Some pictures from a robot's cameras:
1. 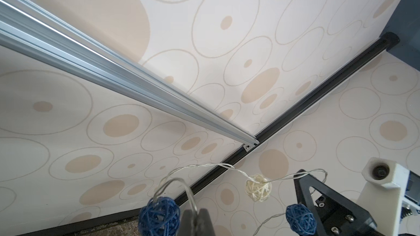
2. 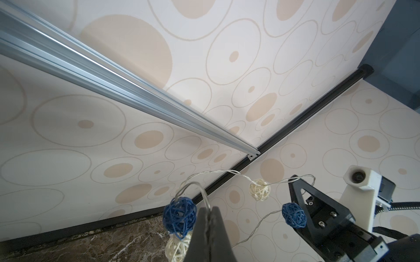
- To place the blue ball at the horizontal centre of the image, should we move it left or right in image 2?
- Left
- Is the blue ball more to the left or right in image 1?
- Right
